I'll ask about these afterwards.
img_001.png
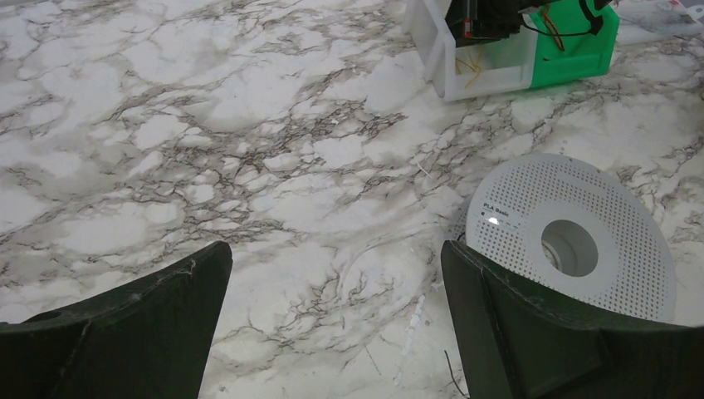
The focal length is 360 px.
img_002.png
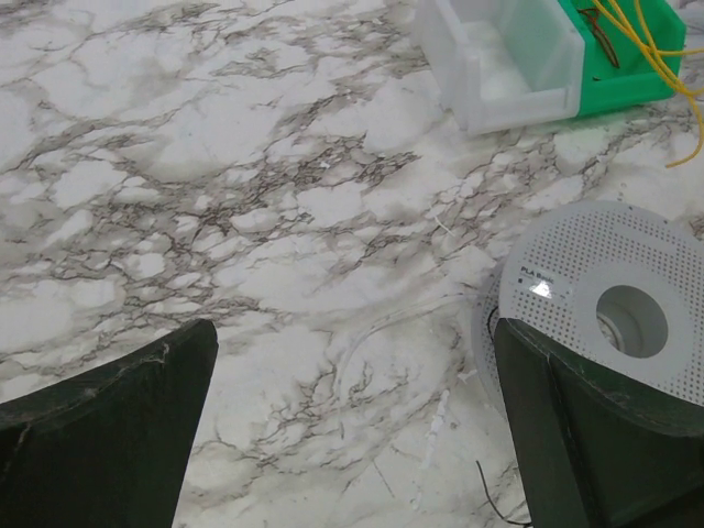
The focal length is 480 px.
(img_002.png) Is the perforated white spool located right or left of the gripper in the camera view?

right

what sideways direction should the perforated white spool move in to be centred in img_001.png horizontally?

left

